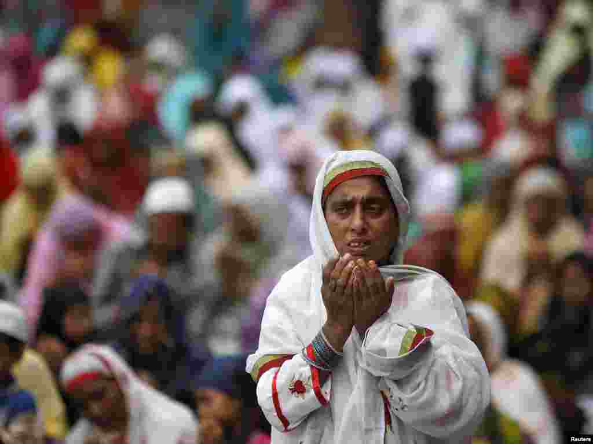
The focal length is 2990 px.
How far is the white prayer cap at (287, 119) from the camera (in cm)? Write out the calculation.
Opposite edges: (286, 104), (286, 130)
True size ≈ 25.3 cm
Size in pixels = 130 - 104 = 26 px
Depth = focal length × true size / size in pixels = 2990 × 25.3 / 26 = 2909.5 cm
